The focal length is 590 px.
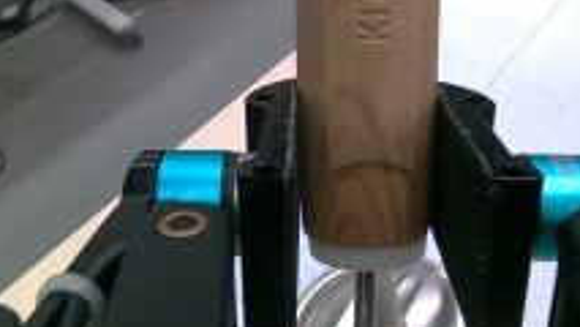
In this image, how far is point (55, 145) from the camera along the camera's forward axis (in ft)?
5.103

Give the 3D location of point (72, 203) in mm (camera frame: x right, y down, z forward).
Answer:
(-511, 89, 1420)

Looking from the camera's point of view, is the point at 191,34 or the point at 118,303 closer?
the point at 118,303

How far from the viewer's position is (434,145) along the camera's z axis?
0.102 meters

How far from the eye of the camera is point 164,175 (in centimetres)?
8.4

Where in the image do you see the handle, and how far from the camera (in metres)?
(371, 6), 0.091 metres

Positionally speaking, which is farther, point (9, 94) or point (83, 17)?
point (83, 17)

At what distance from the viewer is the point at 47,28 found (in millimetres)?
1945

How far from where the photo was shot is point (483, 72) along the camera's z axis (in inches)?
22.43

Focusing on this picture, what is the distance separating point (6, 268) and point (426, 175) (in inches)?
54.98

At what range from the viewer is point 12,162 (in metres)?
1.539

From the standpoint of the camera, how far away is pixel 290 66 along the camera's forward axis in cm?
64.9

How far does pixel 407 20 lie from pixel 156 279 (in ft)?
0.182

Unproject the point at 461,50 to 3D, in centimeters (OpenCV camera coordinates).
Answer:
(17.7, -11.7, 59.5)

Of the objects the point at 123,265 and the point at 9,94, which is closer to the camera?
the point at 123,265

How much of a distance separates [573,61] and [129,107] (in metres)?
1.275

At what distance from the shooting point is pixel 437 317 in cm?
40.7

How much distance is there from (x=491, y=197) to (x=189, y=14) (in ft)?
6.197
